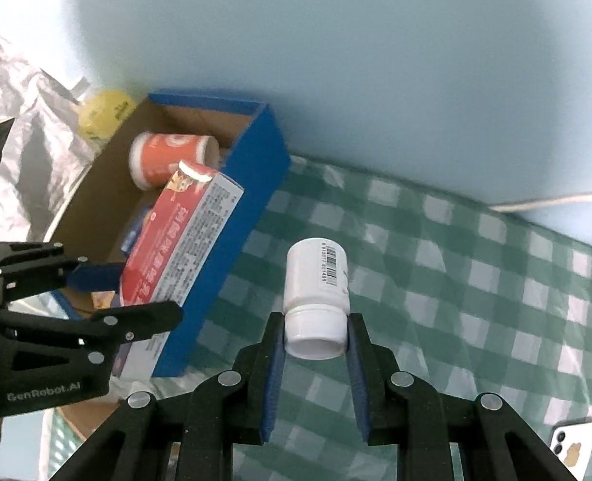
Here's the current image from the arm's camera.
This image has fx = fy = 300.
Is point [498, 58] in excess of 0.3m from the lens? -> no
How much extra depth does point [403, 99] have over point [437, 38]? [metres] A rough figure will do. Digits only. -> 0.07
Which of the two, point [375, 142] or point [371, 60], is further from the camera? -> point [375, 142]
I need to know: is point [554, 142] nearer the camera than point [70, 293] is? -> yes
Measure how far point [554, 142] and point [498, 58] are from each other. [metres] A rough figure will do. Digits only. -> 0.09
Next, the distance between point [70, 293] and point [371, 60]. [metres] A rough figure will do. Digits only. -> 0.42
